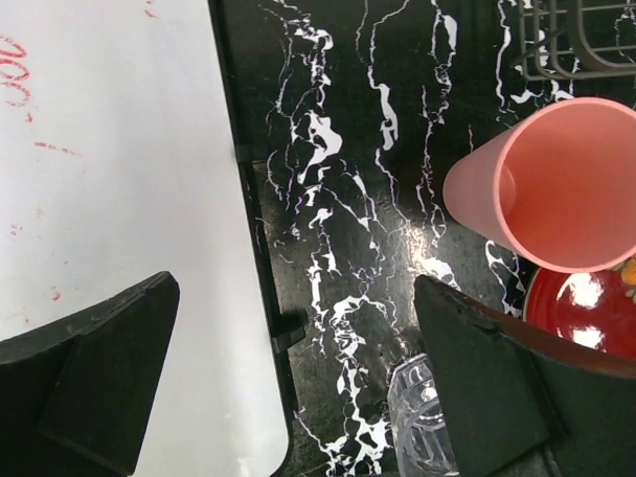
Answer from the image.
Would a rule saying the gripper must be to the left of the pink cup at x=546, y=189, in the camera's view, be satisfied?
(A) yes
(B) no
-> (A)
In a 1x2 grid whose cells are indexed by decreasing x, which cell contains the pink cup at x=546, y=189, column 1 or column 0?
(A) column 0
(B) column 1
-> (A)
